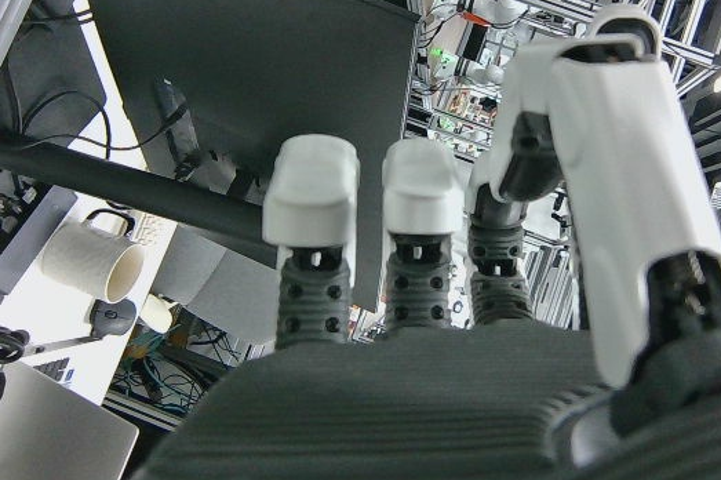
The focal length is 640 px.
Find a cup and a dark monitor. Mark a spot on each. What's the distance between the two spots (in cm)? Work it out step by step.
Cup: pixel (97, 261), depth ≈ 81.4 cm
Dark monitor: pixel (273, 51), depth ≈ 54.8 cm
Offset across the image ≈ 36.9 cm
Depth offset = 81.4 - 54.8 = 26.6 cm
Straight-line distance = √(offset across the image² + depth offset²) = √(36.9² + 26.6²) = 45.5 cm
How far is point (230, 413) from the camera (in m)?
0.185
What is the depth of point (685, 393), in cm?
15.8
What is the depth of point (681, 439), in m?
0.142
